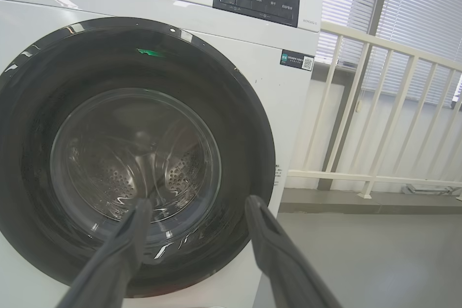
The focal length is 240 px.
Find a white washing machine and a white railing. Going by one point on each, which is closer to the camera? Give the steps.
White washing machine: pixel (122, 97), depth ≈ 39.5 cm
White railing: pixel (452, 180), depth ≈ 170.2 cm
Comparison: 39.5 < 170.2
Closer to the camera: white washing machine
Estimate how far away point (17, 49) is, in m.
0.34
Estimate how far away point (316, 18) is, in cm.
40.2
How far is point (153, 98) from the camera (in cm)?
40.3
